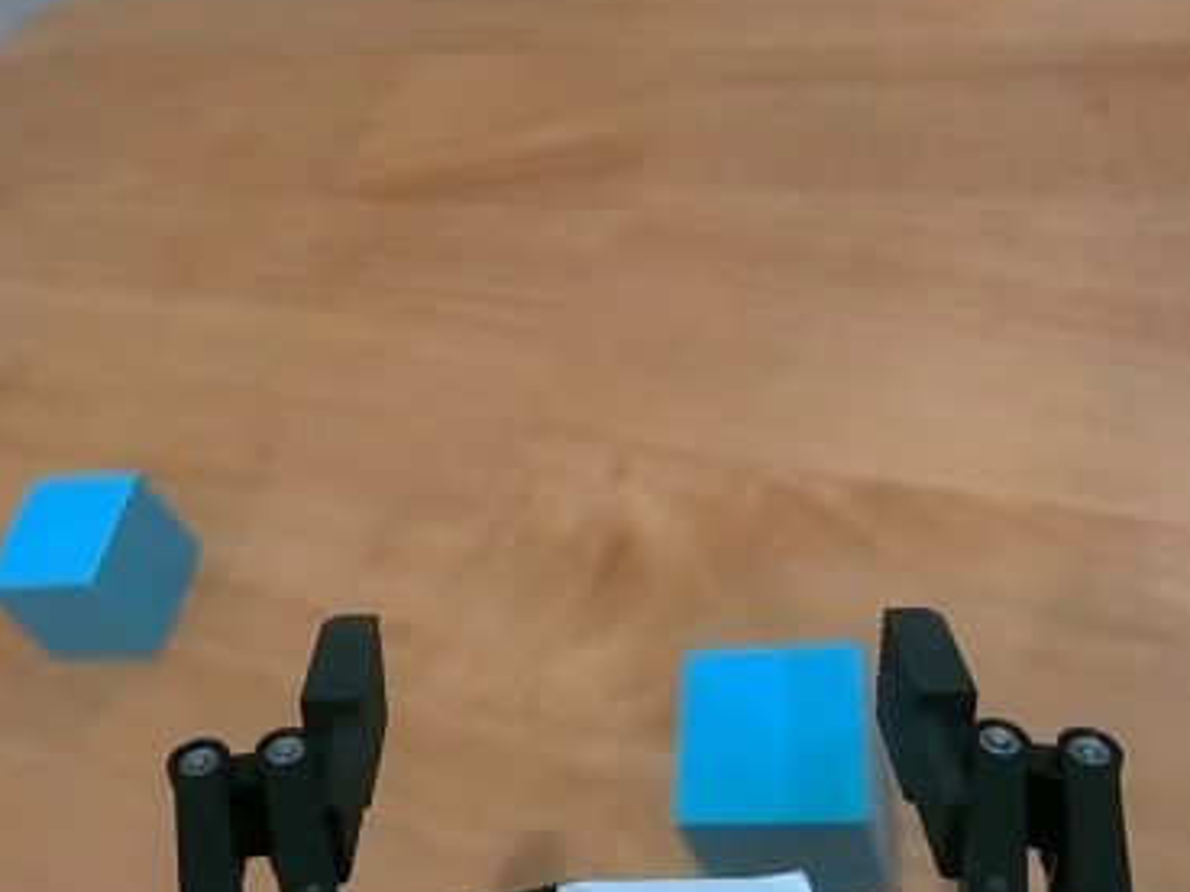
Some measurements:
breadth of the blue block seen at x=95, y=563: 4.2 centimetres.
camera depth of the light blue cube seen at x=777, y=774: 19.3 centimetres.
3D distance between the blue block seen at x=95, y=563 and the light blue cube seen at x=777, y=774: 15.4 centimetres.
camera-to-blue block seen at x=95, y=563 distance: 27.0 centimetres.
